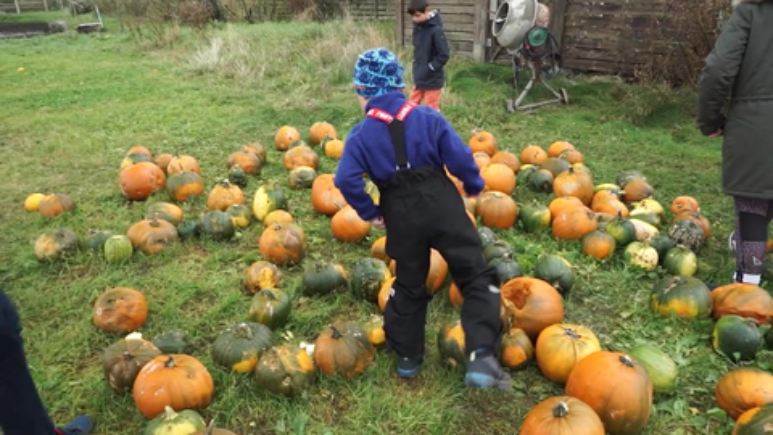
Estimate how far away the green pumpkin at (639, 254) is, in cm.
457.0
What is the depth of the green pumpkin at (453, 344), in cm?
344.8
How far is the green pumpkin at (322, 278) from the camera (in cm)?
430.9
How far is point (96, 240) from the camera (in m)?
4.914
